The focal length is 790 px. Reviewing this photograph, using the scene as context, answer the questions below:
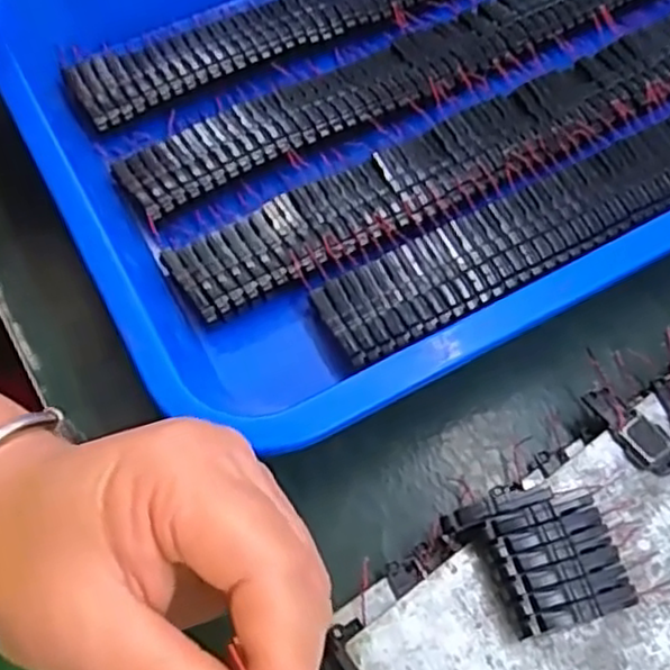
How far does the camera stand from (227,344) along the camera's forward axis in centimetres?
31.4

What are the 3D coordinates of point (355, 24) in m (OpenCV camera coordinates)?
(0.010, -0.150, 0.379)

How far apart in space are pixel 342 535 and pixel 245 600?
117mm

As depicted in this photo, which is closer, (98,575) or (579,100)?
(98,575)

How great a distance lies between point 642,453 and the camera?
27.7cm

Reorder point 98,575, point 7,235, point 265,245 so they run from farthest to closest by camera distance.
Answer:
point 7,235
point 265,245
point 98,575

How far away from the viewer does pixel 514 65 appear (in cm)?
36.5

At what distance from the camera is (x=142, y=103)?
14.17 inches

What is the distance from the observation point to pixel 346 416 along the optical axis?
0.850ft

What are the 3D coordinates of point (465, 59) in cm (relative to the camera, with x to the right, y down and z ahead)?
(6.1, -12.7, 36.2)

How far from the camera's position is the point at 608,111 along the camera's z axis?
13.78 inches

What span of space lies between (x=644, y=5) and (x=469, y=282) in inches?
7.53

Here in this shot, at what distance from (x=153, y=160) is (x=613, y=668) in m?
0.266

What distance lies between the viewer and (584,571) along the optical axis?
0.250 meters

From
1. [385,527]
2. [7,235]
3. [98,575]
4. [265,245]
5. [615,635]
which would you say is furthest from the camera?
[7,235]

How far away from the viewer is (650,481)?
275mm

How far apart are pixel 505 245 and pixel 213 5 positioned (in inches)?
7.97

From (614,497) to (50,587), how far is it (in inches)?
7.33

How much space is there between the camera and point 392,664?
0.250m

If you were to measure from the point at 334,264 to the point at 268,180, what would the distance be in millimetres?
53

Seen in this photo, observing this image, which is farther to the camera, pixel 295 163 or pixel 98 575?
pixel 295 163

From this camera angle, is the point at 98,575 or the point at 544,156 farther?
the point at 544,156

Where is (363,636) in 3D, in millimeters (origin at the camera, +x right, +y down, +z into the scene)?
(10, 98, 254)
